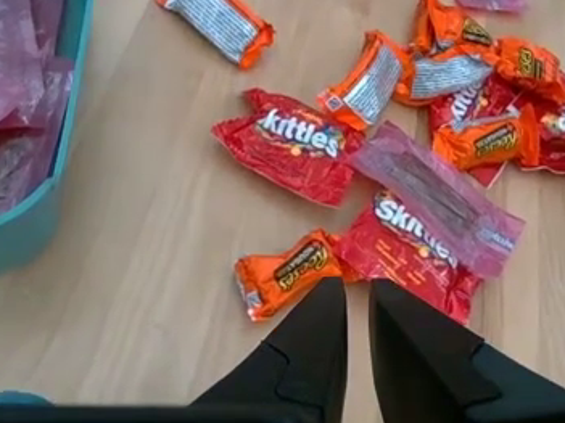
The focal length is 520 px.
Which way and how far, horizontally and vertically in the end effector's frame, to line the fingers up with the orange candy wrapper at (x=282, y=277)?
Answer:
Left by 2.8 centimeters; down by 6.4 centimeters.
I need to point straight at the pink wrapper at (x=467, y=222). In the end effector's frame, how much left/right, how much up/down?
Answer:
Right by 8.0 centimeters; down by 5.9 centimeters.
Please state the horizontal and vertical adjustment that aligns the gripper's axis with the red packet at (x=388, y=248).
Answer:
Right by 2.9 centimeters; down by 6.2 centimeters.
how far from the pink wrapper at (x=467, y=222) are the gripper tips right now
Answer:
22.1 centimeters.
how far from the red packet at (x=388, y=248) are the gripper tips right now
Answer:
17.9 centimeters.
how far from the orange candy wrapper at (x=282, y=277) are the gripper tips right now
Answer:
15.2 centimeters.
